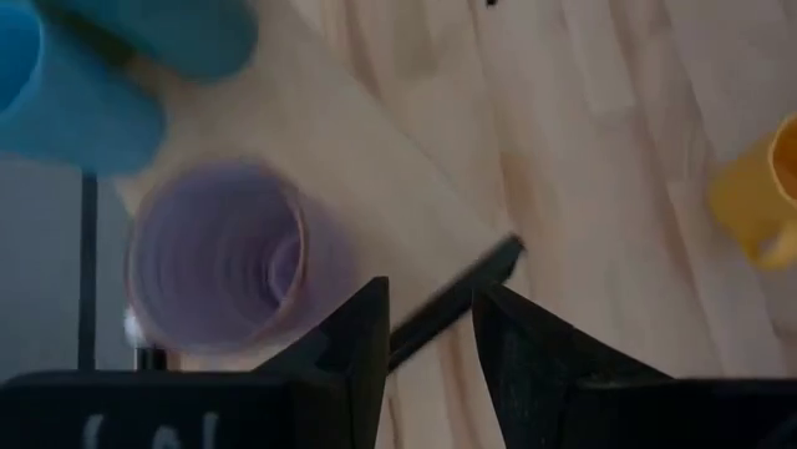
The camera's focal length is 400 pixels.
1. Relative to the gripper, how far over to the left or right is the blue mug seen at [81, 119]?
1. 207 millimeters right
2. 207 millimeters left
2
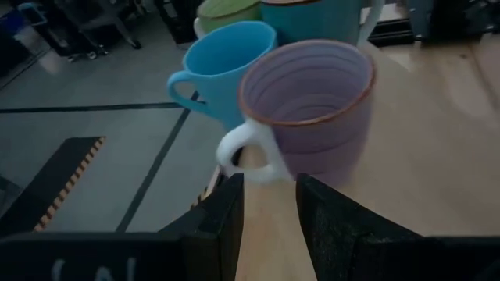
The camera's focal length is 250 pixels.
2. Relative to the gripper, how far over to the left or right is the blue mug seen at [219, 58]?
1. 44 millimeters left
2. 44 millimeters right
1
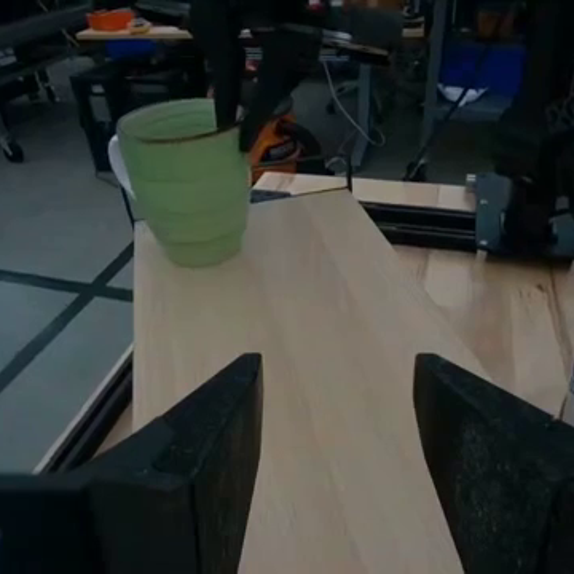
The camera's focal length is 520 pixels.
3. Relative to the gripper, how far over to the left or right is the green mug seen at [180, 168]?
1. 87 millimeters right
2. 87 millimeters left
2
